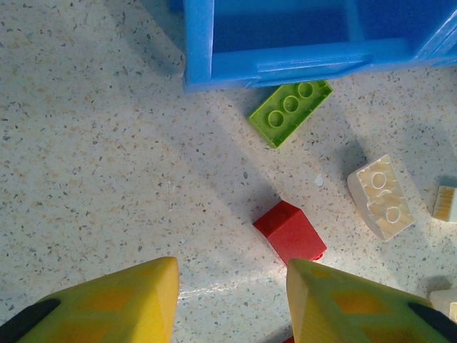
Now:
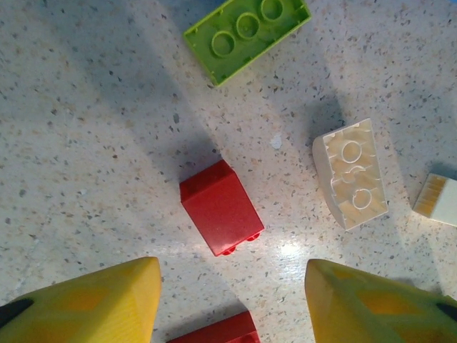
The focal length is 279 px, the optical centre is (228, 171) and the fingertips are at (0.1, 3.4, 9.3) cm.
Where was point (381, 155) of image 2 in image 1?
[399, 178]
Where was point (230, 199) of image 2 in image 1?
[300, 229]
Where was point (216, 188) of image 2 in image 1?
[290, 223]
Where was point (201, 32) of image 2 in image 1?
[260, 113]
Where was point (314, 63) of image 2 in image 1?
[337, 119]
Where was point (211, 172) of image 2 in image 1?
[278, 211]
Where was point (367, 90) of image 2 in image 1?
[378, 131]
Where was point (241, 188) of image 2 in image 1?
[307, 220]
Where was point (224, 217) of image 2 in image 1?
[297, 245]
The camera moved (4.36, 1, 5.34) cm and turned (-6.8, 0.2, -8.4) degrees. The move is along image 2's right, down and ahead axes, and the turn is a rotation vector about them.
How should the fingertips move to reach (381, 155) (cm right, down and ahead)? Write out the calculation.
Match in image 1: (399, 178)
Lens distortion: small
Corrected for the turn = (399, 178) rotated by (6.8, -0.2, 8.4) degrees = (397, 170)
Parallax in x = 397 - 381 = 16 px
Pixels from centre = 397 - 228 = 169 px
Depth = (focal length * move right - pixels from centre * move ahead) / parallax = (279 * 4.36 - 169 * 5.34) / 16 = (1216.44 - 902.46) / 16 = 313.98 / 16 = 19.6 cm
Right of the camera = (x - centre x) * depth / focal length = (381 - 228) * 19.6 / 279 = 10.7 cm
Down from the camera = (y - centre y) * depth / focal length = (155 - 171) * 19.6 / 279 = -1.1 cm
From the fingertips = (right, down, depth) - fingertips = (10.7, -1.1, 19.6) - (0.1, 3.4, 9.3) = (10.6, -4.5, 10.3) cm
Between the fingers? no
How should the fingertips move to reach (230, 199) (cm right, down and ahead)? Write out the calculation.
Match in image 1: (300, 229)
Lens distortion: small
Corrected for the turn = (300, 229) rotated by (6.8, -0.2, 8.4) degrees = (291, 205)
Parallax in x = 291 - 230 = 61 px
Pixels from centre = 291 - 228 = 63 px
Depth = (focal length * move right - pixels from centre * move ahead) / parallax = (279 * 4.36 - 63 * 5.34) / 61 = (1216.44 - 336.42) / 61 = 880.02 / 61 = 14.4 cm
Right of the camera = (x - centre x) * depth / focal length = (230 - 228) * 14.4 / 279 = 0.1 cm
Down from the camera = (y - centre y) * depth / focal length = (199 - 171) * 14.4 / 279 = 1.4 cm
From the fingertips = (right, down, depth) - fingertips = (0.1, 1.4, 14.4) - (0.1, 3.4, 9.3) = (0.0, -2.0, 5.1) cm
Between the fingers? no
